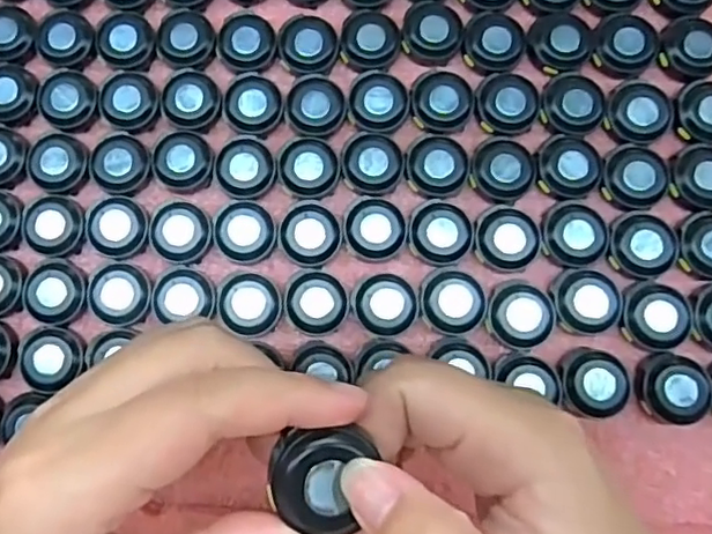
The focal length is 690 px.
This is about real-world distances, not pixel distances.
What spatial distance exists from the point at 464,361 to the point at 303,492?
0.151 metres

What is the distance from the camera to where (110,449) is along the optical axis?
15.5 cm

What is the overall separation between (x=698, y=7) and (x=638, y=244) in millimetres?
123

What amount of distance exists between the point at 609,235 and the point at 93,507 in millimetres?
255

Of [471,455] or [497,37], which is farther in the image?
[497,37]

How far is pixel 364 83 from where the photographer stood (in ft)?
1.077

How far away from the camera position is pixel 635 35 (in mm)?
332

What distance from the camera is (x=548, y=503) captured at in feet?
0.571

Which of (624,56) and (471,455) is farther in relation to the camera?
(624,56)

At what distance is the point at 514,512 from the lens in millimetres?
178

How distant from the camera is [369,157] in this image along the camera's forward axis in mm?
323

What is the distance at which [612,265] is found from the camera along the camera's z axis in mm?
329

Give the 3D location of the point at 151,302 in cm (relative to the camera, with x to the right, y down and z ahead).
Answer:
(-9.4, 1.6, 31.2)

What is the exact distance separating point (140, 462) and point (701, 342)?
26.7cm

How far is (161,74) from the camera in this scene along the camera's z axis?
33.2 centimetres

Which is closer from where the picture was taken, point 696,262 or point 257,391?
point 257,391

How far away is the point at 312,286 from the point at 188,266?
0.060m

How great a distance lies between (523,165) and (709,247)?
0.290 feet

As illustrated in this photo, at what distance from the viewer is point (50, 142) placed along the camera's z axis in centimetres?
31.8

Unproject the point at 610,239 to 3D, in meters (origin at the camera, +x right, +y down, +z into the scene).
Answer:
(0.115, -0.014, 0.326)

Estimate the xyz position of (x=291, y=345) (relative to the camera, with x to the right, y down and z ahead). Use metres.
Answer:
(-0.031, 0.035, 0.321)
